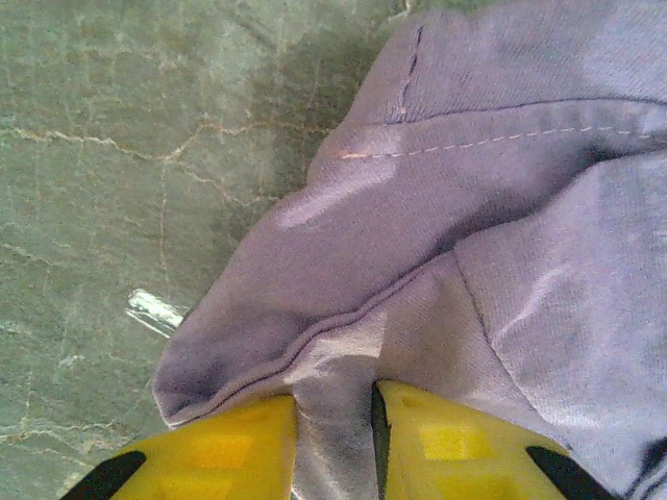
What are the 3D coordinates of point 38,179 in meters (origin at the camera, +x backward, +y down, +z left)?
(-0.077, -0.014, 0.055)

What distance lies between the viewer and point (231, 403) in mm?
83

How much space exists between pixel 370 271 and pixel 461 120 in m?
0.032

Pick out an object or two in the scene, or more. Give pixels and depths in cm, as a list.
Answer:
- purple garment (469,240): 7.7 cm

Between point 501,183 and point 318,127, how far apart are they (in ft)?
0.115

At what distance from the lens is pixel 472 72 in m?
0.069

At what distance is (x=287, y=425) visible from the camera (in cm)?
7.9

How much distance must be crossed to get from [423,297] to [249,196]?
0.039 meters

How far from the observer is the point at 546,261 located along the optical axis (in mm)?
77

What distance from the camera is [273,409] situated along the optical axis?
0.079 metres

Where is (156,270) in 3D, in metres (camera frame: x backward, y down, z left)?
(-0.084, 0.004, 0.035)

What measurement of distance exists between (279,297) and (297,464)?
4.4cm

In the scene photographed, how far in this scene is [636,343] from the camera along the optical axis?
0.086 metres

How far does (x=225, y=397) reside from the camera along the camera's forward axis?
0.086 metres

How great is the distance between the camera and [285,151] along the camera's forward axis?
2.99 inches
